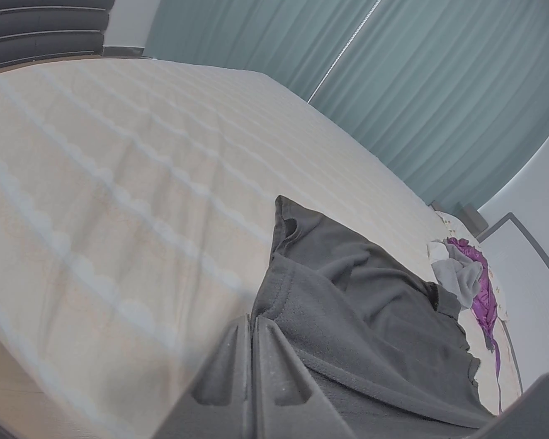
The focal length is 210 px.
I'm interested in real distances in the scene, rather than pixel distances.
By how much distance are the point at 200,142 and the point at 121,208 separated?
17.8 centimetres

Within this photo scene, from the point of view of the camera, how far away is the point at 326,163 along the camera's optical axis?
57.3 cm

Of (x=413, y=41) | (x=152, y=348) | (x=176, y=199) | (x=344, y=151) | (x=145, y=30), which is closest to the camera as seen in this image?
(x=152, y=348)

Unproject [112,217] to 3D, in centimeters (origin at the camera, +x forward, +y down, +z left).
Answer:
(16.0, -0.1, 14.3)

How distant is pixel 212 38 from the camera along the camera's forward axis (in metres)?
1.360

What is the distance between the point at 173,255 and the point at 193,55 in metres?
2.023

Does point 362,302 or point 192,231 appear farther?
point 362,302

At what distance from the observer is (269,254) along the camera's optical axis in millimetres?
245

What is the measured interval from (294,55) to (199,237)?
166.0 centimetres

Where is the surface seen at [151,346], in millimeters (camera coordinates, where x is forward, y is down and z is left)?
(124, 91, 85)

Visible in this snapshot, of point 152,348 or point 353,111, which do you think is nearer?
point 152,348

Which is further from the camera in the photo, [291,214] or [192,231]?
[291,214]

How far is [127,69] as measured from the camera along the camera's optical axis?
34.1cm

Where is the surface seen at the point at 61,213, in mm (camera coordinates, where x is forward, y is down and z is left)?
(130, -3, 178)

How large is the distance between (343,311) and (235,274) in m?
0.113

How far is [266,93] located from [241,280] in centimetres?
84.5

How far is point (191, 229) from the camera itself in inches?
8.06

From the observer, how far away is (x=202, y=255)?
0.194 metres

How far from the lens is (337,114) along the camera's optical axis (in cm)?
147.6

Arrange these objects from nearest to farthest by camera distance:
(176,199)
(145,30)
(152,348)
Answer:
(152,348), (176,199), (145,30)

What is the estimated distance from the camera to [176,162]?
24.9 centimetres

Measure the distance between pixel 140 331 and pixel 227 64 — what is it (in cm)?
190.8

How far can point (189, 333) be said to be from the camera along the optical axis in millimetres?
145
